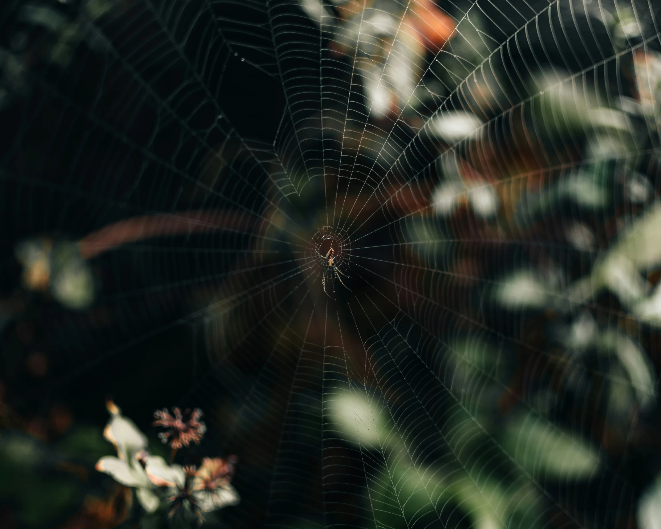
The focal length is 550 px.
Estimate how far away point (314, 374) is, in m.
0.31
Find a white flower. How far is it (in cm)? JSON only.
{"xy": [127, 457], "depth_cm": 17.8}
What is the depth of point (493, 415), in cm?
29.7
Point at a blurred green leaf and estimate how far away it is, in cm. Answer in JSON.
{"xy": [550, 449], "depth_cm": 27.4}
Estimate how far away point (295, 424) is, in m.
0.27
